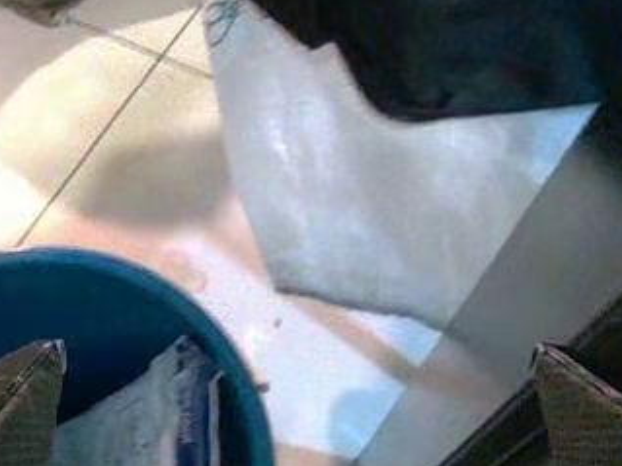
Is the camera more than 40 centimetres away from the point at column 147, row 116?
Yes

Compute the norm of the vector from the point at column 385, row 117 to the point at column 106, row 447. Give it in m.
0.334 metres or so.

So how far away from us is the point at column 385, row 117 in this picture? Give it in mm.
About 477 millimetres from the camera.

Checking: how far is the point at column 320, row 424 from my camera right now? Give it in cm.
It's about 77.3 centimetres away.

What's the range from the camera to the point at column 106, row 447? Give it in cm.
Approximately 60.1 centimetres.

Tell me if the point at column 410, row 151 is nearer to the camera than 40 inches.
Yes

